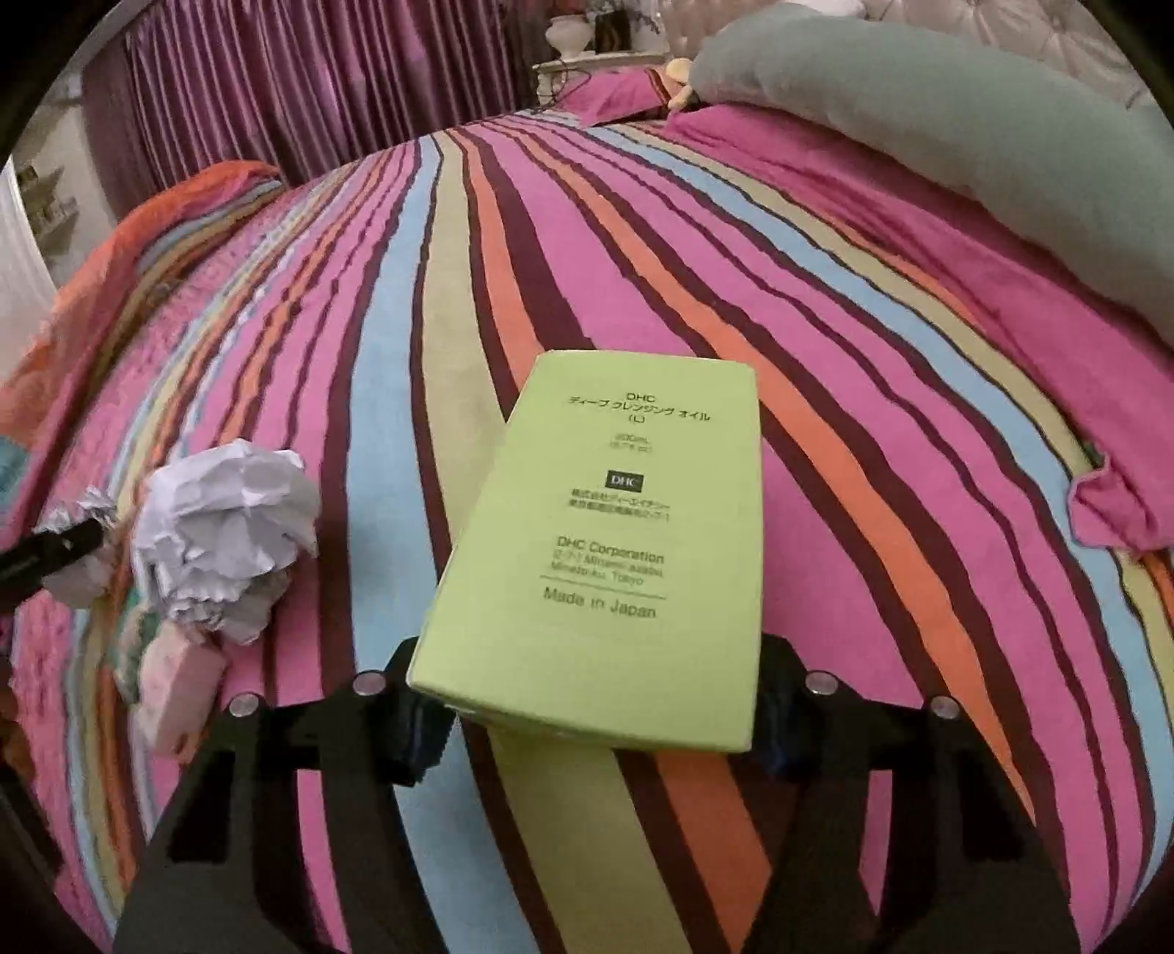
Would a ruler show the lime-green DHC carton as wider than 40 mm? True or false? True.
